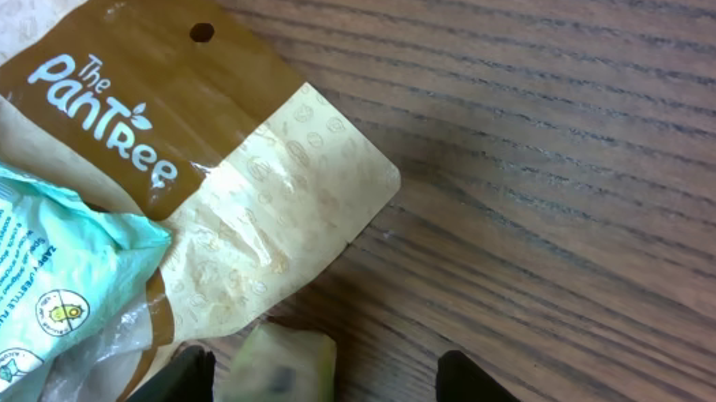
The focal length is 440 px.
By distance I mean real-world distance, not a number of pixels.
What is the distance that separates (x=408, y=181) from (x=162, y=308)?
85mm

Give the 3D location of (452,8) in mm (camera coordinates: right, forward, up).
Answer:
(28, 137, 58)

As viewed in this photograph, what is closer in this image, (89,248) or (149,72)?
(89,248)

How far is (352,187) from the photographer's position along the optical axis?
13.7cm

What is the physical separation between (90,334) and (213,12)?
0.105 meters

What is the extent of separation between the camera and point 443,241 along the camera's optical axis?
0.138 metres

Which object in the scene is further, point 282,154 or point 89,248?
point 282,154

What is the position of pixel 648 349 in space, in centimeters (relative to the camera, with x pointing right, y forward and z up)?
(8.3, 12.8, -4.2)

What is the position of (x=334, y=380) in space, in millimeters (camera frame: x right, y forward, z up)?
(-8, 146, -60)

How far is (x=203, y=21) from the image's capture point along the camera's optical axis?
13.9 cm

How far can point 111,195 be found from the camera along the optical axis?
0.423 ft

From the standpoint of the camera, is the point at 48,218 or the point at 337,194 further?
the point at 337,194

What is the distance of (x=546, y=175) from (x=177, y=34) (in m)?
0.120

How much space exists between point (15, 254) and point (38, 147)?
0.034 metres

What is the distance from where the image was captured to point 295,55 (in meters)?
0.146

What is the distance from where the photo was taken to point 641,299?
0.422 feet

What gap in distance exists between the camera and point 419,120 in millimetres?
139

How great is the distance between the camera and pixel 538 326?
0.439 feet

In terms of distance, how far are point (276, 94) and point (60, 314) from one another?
85 mm

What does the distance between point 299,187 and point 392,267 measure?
0.129ft

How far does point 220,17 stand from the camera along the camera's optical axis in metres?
0.141
